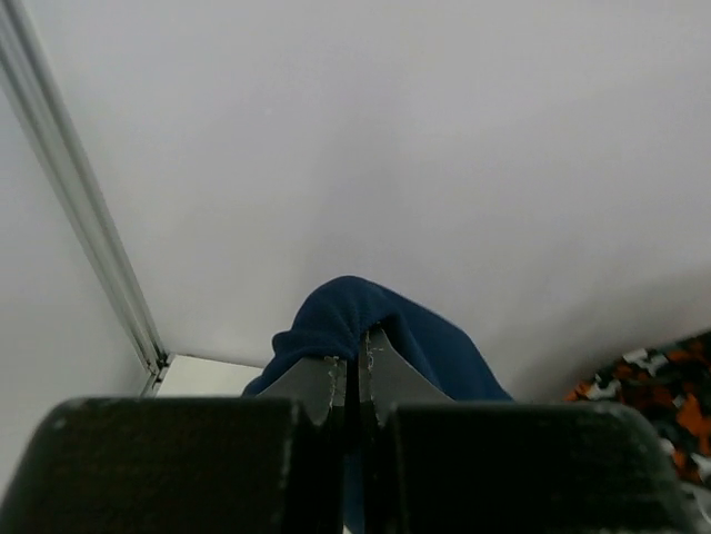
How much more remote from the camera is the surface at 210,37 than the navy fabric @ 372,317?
Looks like 0.236 m.
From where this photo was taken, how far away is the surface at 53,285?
0.483 m from the camera.
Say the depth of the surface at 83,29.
Depth: 0.369 m.
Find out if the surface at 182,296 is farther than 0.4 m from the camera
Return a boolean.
True
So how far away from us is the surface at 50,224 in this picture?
Depth: 0.463 m.
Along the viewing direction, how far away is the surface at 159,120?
It's roughly 0.421 m from the lens.
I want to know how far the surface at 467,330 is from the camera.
Maybe 0.596 m.
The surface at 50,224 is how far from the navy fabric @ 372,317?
My estimate is 0.481 m.
